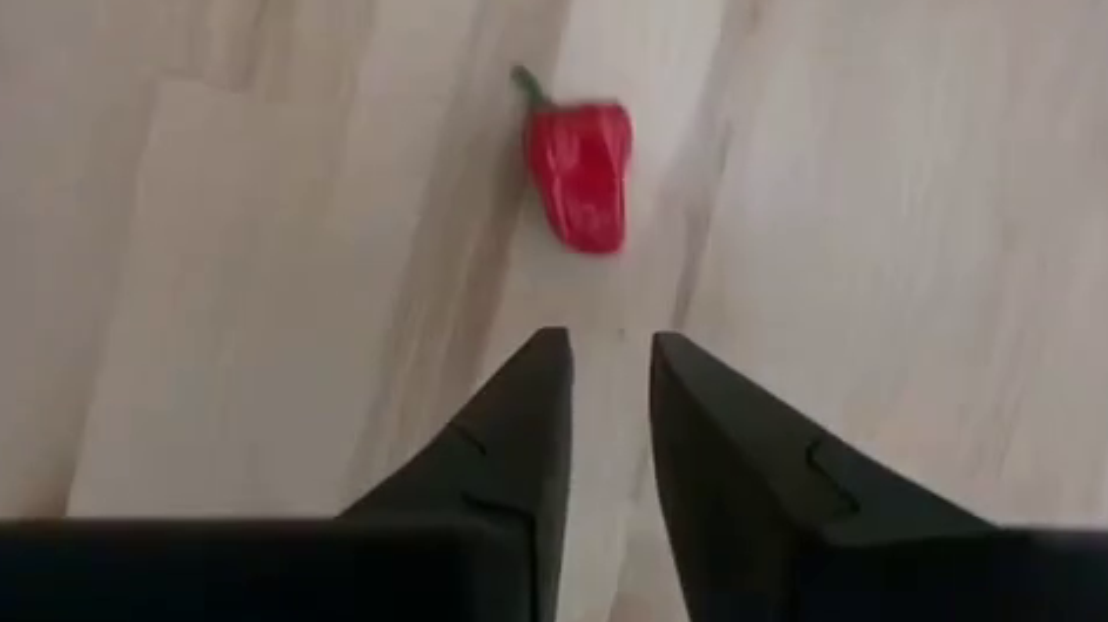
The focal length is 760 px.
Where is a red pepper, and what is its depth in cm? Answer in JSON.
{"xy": [580, 130], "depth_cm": 17.8}
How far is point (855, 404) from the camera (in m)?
0.197
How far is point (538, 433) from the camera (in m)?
0.073
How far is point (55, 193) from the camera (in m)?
0.185
